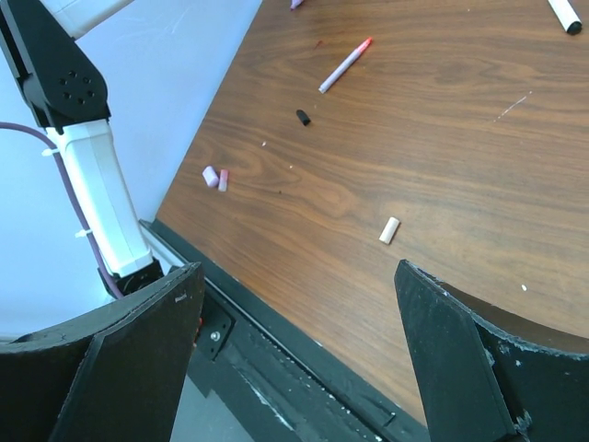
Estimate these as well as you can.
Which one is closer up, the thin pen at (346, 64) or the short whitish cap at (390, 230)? short whitish cap
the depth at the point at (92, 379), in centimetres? 7.2
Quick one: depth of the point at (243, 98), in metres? 0.691
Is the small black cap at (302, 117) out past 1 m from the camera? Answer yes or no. no
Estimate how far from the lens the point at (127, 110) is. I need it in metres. 0.682
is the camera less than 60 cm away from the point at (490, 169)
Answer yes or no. yes
